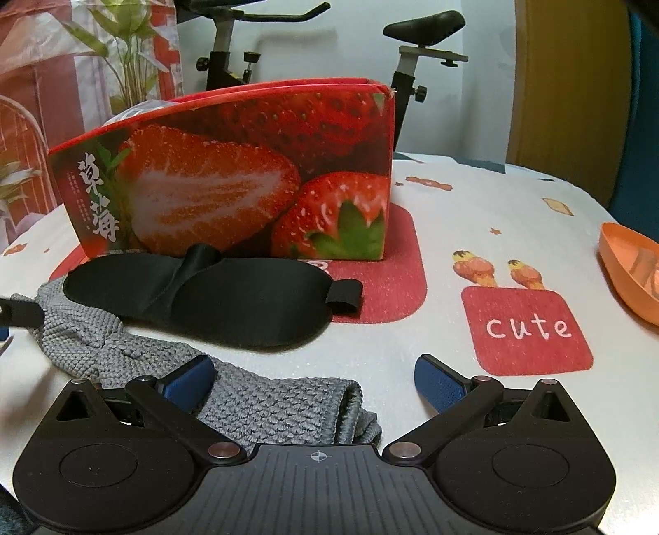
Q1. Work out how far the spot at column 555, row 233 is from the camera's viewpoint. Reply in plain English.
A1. About 10.2 inches from the camera.

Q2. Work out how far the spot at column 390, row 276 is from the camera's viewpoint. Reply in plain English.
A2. About 8.7 inches from the camera.

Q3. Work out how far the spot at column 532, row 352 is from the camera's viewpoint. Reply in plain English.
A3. About 6.1 inches from the camera.

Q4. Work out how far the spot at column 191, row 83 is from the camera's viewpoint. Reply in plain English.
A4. About 33.6 inches from the camera.

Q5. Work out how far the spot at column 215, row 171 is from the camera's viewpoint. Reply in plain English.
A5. About 7.8 inches from the camera.

